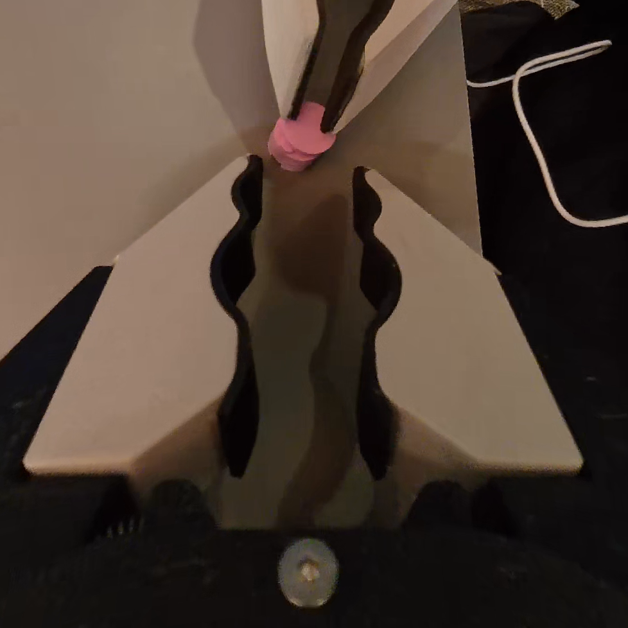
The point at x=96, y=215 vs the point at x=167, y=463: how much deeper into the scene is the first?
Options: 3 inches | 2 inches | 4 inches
3 inches
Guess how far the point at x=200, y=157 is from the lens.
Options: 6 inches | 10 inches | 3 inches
6 inches
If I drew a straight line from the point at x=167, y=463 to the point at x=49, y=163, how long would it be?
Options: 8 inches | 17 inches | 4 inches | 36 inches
4 inches
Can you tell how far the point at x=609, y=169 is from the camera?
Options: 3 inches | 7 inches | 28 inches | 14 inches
7 inches
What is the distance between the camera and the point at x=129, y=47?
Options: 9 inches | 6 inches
6 inches
